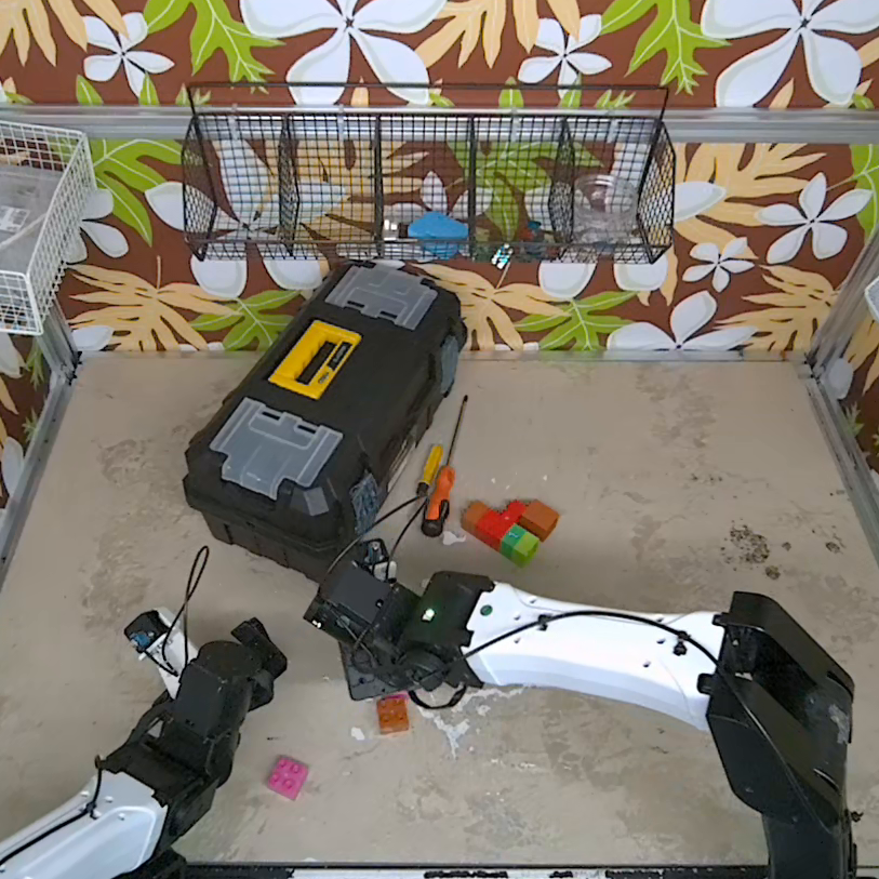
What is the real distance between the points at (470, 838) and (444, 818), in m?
0.032
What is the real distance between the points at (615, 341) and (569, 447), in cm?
23.6
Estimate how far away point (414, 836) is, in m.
0.811
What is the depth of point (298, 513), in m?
0.859
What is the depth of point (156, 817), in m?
0.602
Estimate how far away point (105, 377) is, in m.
1.233
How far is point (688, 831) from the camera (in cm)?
81.0
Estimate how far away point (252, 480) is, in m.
0.870
